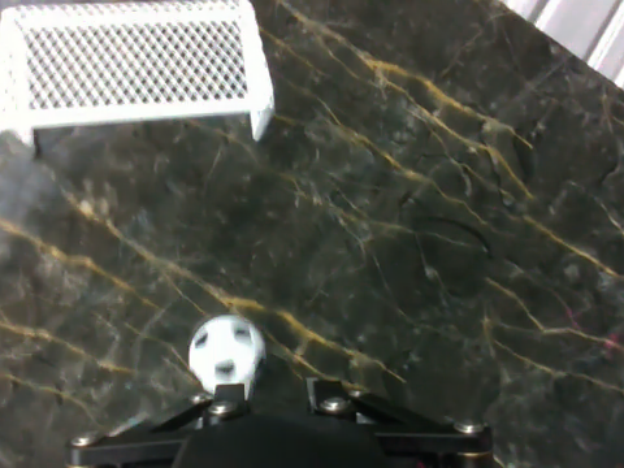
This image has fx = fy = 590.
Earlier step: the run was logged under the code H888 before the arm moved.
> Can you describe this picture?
A black gripper is near a small black-and-white soccer ball on a dark marbled surface with gold veins, with a white toy goal at the upper left.
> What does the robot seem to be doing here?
Moving a toy soccer ball, perhaps to the goal
> From the viewpoint of this shot, is the spot at pixel (451, 128) under 70 cm away? Reply YES or NO.
YES
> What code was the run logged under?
The run was logged under the code H888.
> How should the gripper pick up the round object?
Center the jaws and squeeze gently
